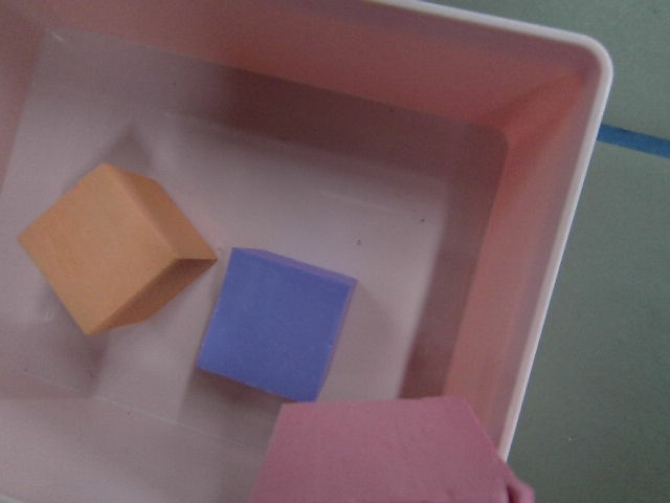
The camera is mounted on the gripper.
the purple block at pixel (277,316) depth estimate: 0.231 m
gripper opening for the purple block at pixel (277,316): 0.060 m
